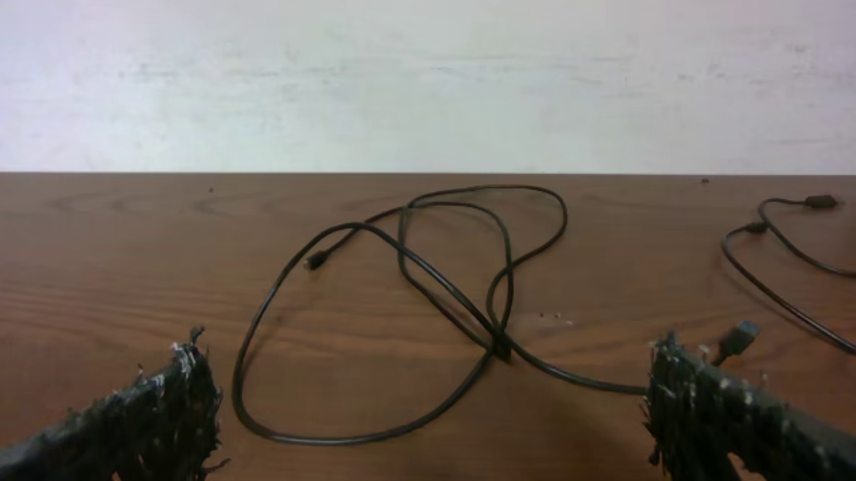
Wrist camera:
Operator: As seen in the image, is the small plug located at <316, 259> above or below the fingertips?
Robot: Above
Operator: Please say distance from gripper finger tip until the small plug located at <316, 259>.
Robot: Roughly 13.6in
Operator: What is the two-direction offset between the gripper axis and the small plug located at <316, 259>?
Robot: Left by 4.2in and down by 4.8in
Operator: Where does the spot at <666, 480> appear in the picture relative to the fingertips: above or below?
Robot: Below
